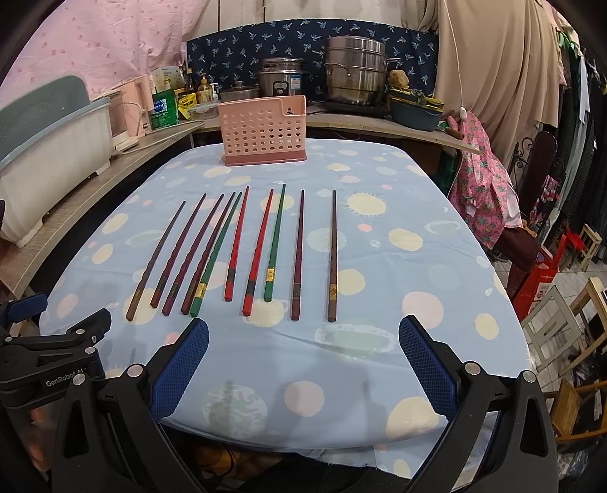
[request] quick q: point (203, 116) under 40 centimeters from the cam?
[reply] No.
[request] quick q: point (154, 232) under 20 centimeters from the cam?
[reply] No.
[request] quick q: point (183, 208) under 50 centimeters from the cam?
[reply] Yes.
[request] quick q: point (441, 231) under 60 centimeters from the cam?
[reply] Yes.
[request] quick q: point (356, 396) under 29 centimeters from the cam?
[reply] Yes.
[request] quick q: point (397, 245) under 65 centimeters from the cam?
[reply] Yes.
